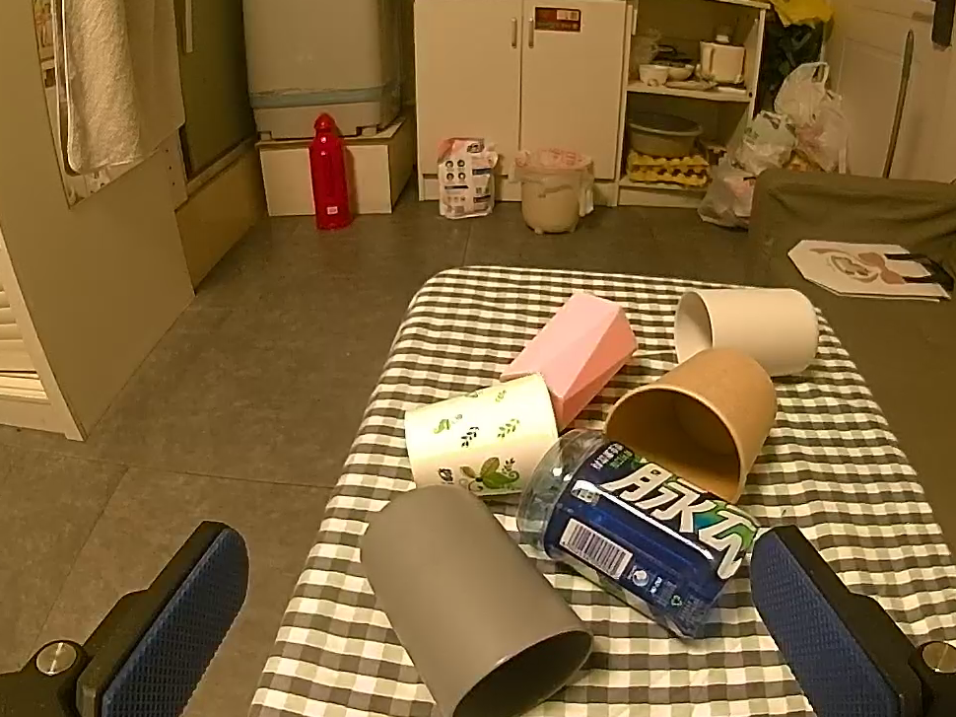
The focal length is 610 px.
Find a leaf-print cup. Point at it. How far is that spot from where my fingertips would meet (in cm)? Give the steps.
Where the fingertips would meet: pixel (498, 513), depth ~ 13.1 cm
Leaf-print cup: pixel (481, 438), depth ~ 32.3 cm
Forward = object depth - fingertip depth = 32.3 - 13.1 = 19.2 cm
Right of the fingertips ~ -1.0 cm
Down from the fingertips ~ 1.0 cm
Straight-line distance = sqrt(forward**2 + right**2 + down**2) = sqrt(19.2**2 + (-1.0)**2 + 1.0**2) = 19.3 cm
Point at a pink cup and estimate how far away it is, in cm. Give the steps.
Pixel: (573, 352)
Edges: (544, 326), (606, 382)
Span in pixels = sqrt((606 - 544)**2 + (382 - 326)**2) = 84 px
True span ~ 5.7 cm
Depth = focal length * true span / span in pixels = 610 * 5.7 / 84 = 41.4 cm
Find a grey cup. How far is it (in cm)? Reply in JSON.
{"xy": [469, 613], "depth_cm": 22.2}
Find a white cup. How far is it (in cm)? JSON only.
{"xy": [750, 327], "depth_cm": 41.5}
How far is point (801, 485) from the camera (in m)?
0.358
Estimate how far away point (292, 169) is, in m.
1.956
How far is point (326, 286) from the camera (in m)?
1.624
